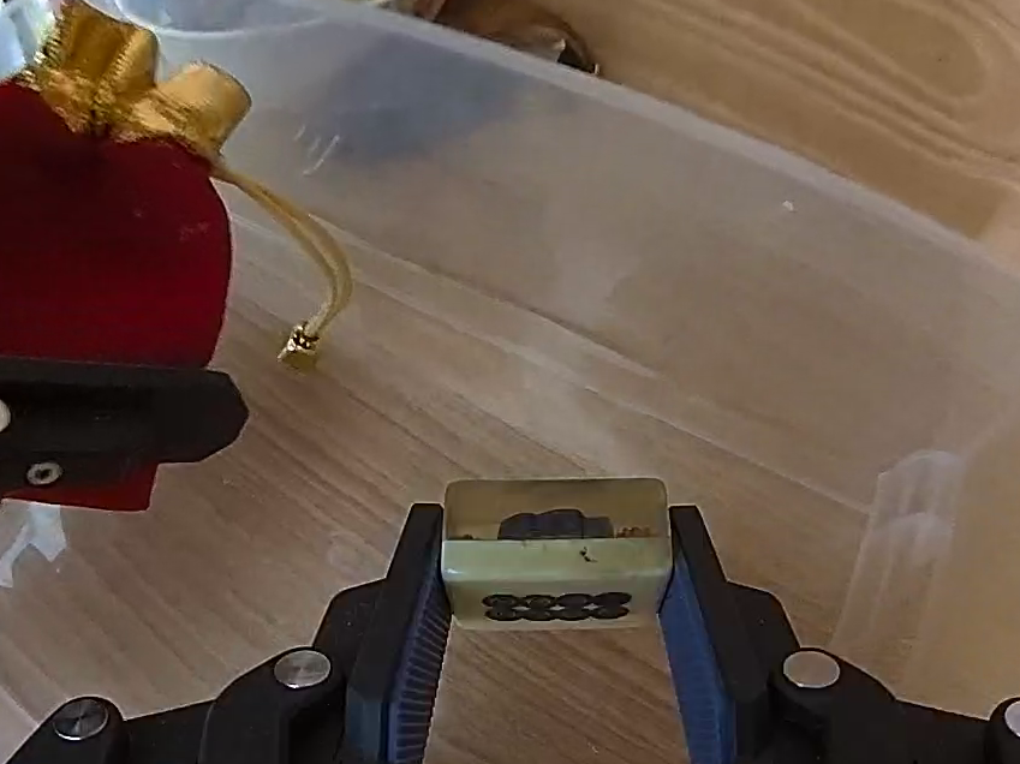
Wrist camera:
> narrower than 69 millimeters, the small green tile?
Yes
> Of the gold drawstring and the small green tile, which has the smaller depth?
The small green tile
